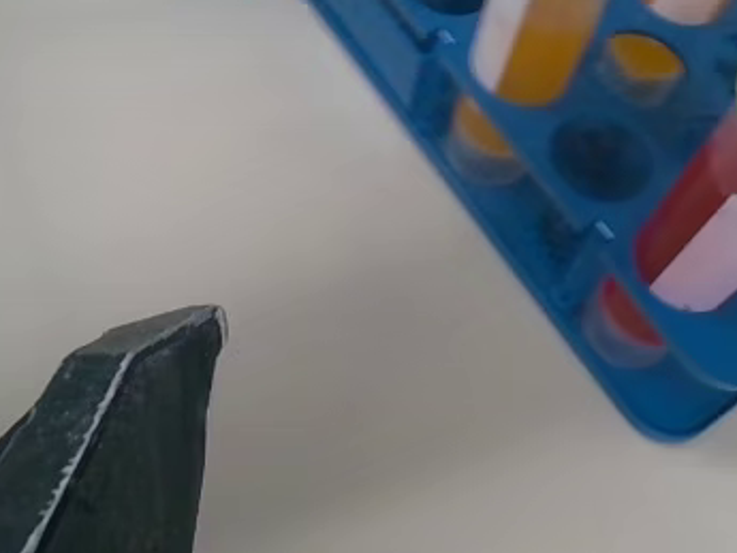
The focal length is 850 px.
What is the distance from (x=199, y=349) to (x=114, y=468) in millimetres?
25

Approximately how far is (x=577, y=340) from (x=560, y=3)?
0.326 ft

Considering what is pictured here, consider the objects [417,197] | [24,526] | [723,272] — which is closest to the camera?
[24,526]

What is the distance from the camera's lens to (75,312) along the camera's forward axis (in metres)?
0.24

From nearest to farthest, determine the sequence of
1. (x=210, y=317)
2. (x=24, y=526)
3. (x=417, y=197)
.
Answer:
(x=24, y=526) → (x=210, y=317) → (x=417, y=197)

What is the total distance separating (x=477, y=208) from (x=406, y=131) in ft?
0.11

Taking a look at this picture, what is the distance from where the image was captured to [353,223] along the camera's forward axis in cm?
26.1

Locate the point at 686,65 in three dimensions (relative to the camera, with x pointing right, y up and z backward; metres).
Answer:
(0.092, 0.061, -0.235)

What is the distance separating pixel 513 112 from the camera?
0.725 feet

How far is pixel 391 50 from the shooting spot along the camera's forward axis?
0.25 m

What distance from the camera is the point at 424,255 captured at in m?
0.26

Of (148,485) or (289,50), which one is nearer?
(148,485)

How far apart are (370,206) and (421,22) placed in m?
0.06

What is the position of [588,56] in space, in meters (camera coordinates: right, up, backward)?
(0.063, 0.063, -0.234)

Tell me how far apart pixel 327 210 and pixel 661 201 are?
104 millimetres

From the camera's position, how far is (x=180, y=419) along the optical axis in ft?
0.28

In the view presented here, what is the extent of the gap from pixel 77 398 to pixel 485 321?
18.9cm

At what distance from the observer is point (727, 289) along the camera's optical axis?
19.2 cm

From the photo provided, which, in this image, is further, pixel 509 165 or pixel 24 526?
pixel 509 165

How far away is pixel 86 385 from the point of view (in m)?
0.07

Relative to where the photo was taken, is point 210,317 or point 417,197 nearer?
point 210,317

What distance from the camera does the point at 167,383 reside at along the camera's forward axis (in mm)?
84

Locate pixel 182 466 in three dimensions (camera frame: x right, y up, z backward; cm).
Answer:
(-1.8, -1.9, -8.7)
